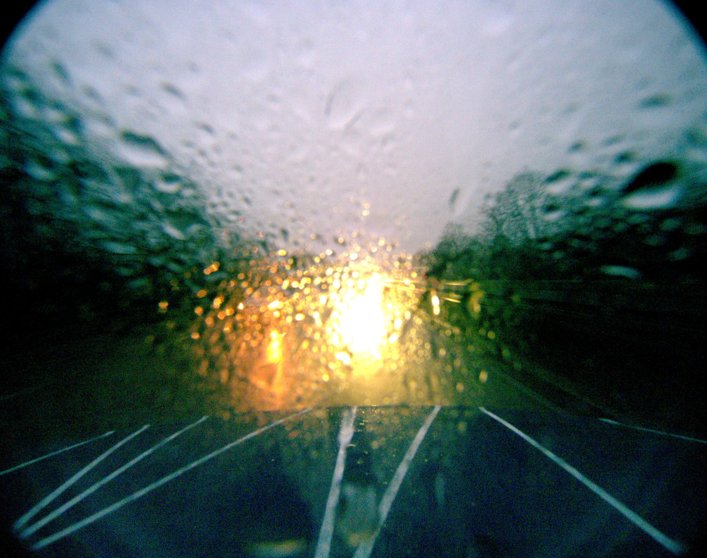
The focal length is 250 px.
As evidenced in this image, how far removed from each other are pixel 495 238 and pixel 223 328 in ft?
143

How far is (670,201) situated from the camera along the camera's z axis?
604 inches

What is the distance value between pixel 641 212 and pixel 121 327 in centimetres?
3432

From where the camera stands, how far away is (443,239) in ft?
214

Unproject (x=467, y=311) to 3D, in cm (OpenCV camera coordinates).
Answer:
(451, 118, 992)

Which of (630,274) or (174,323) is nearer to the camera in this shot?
(174,323)

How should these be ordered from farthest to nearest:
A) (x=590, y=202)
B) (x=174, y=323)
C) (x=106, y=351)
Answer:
(x=590, y=202) → (x=174, y=323) → (x=106, y=351)

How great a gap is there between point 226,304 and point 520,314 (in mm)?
20409

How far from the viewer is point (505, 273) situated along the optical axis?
122 feet

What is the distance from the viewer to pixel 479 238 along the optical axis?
42169mm

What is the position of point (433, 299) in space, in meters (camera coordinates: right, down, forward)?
(4.43, 0.98, 14.04)

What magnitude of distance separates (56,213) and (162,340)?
9411 millimetres

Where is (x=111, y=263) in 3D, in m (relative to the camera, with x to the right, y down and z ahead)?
(-14.44, -1.06, 14.73)

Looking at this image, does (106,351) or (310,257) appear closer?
(106,351)

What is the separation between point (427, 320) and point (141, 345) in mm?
9458

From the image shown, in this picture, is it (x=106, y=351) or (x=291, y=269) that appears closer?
(x=106, y=351)

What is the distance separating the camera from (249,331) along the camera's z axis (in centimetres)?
957

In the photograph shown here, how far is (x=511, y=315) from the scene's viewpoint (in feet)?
19.8

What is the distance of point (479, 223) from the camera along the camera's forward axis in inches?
1644

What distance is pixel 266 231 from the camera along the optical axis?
3625cm

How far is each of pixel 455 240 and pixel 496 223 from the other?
23306 millimetres

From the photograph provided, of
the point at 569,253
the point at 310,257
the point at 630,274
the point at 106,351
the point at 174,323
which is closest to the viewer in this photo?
the point at 106,351

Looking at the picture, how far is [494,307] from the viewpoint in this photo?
675cm
